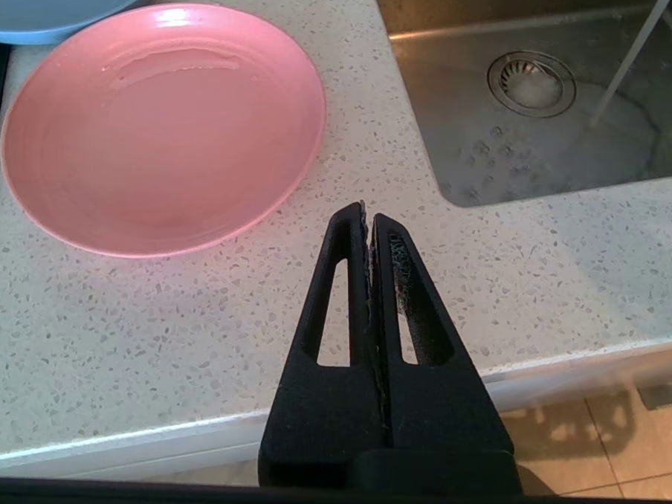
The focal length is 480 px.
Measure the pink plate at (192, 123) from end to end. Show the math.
Real size ≈ 20.3 cm
Edges: (2, 164), (324, 95)
Apparent size = sqrt((324 - 2)^2 + (164 - 95)^2) = 329 px
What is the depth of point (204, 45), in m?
0.359
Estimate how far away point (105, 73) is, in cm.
35.6
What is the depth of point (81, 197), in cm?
30.6
